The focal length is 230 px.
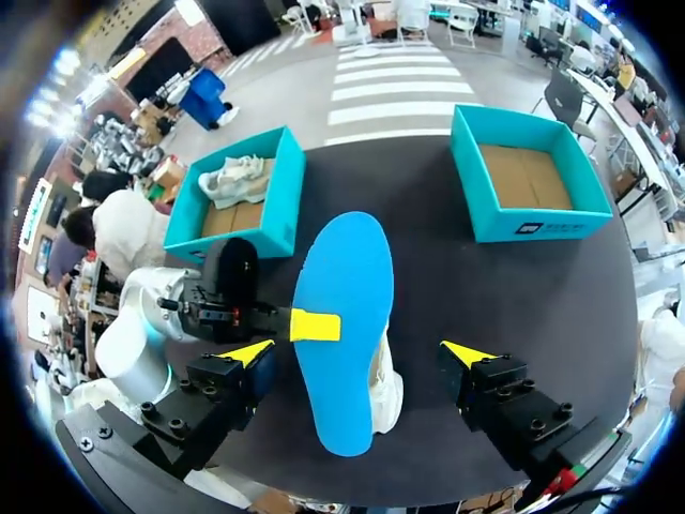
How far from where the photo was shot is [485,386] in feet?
0.20

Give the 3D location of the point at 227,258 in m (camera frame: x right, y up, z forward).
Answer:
(-0.128, 0.005, 0.197)

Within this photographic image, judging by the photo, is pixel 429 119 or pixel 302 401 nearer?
pixel 302 401

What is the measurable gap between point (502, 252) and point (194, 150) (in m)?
3.40

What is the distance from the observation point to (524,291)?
15.27 inches

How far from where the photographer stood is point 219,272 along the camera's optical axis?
187 millimetres

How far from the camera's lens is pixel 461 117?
37.5 centimetres

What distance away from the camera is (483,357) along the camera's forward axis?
0.08 m

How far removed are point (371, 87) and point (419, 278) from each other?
7.542 ft

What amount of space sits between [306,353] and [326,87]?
2717mm

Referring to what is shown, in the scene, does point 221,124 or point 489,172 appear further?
point 221,124

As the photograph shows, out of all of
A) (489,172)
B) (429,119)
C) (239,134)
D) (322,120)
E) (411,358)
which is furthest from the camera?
(239,134)

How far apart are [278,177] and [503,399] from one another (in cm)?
49.6

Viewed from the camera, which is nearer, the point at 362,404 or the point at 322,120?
the point at 362,404

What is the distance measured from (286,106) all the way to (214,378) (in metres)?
2.69

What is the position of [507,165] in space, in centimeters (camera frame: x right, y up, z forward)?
(40.3, 26.3, 46.5)

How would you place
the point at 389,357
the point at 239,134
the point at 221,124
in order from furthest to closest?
the point at 221,124 → the point at 239,134 → the point at 389,357

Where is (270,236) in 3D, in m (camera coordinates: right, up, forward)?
(-0.167, 0.052, 0.406)

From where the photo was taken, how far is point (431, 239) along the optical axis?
46.0 cm

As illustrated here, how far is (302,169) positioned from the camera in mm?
563

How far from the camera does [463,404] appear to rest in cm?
7.3

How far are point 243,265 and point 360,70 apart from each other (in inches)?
115.02

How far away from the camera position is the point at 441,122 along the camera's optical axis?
59.73 inches
